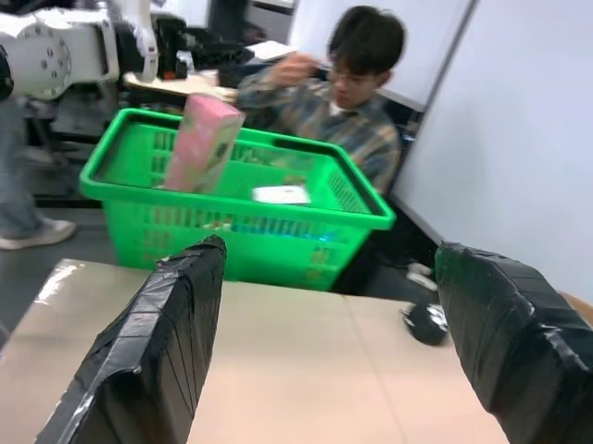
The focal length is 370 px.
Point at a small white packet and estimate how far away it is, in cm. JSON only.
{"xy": [279, 194], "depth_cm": 67.0}
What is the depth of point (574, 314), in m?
0.062
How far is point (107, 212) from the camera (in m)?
0.486
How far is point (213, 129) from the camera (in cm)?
46.3
